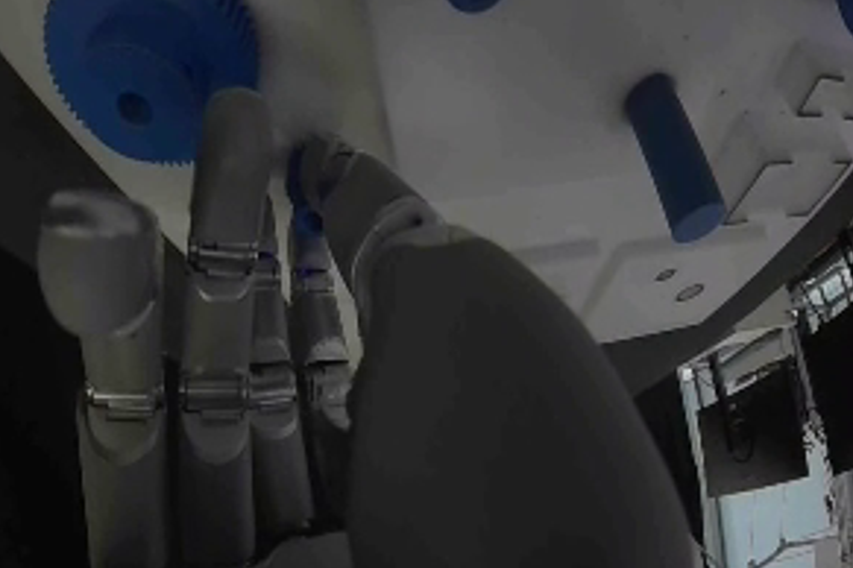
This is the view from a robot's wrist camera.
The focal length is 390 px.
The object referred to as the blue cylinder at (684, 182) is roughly 0.038 m long.
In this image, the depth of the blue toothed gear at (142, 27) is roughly 0.073 m.
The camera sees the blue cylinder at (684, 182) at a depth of 0.081 m.
